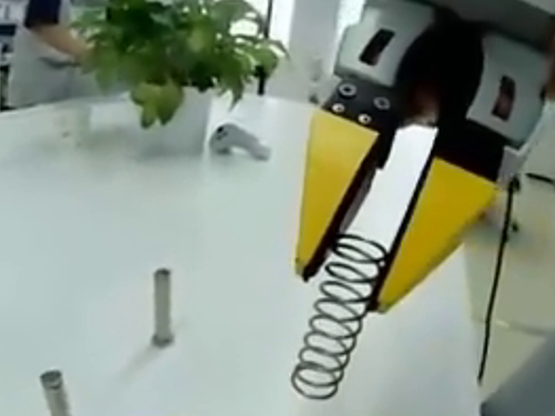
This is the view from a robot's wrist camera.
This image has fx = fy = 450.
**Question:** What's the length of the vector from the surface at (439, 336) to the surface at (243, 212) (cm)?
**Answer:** 30.6 cm

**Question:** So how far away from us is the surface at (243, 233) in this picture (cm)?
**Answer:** 51.3 cm

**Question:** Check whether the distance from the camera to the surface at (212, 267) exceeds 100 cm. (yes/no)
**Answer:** no

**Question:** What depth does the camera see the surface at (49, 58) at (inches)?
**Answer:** 49.4 in

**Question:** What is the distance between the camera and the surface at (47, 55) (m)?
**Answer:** 1.251 m

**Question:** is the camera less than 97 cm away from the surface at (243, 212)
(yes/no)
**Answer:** yes

